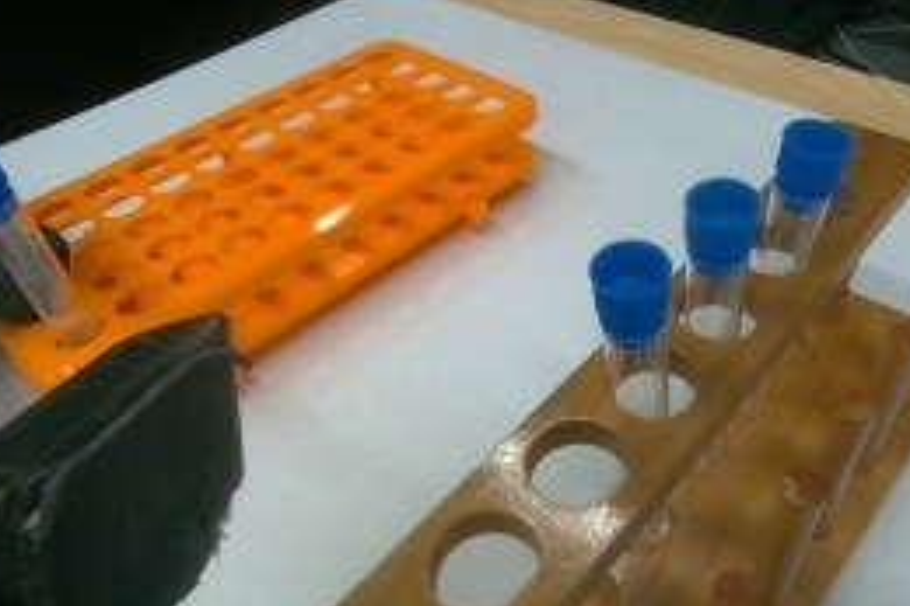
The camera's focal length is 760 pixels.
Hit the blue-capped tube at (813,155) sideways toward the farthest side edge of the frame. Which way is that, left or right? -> left
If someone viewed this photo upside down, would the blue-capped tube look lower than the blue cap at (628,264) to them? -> yes
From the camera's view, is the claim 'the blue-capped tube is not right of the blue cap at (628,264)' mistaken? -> yes
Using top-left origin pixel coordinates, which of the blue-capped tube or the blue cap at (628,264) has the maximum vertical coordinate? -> the blue cap
